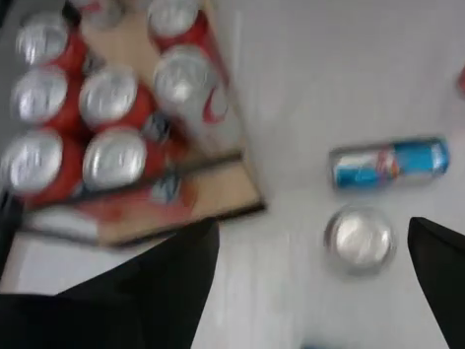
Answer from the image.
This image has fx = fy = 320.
[request] If the blue can at 373,166 and the silver can at 190,92 were packed into a tray keeping their left-to-right order from the photo, which end would the blue can at 373,166 go in, right or left?
[reply] right
[request] In the camera's view, which way would the silver can at 190,92 need to slide to line up with the blue can at 373,166: left or right?
[reply] right
